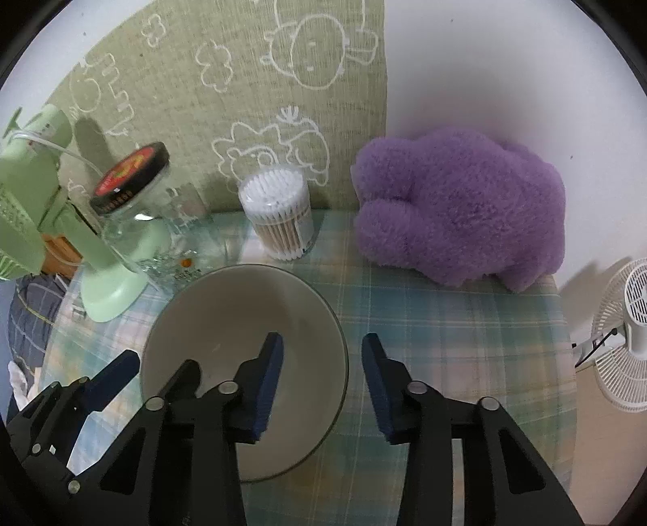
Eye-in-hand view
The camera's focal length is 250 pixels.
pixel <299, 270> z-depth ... 0.229 meters
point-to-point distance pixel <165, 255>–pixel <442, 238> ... 0.208 meters
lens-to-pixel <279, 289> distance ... 0.144 meters
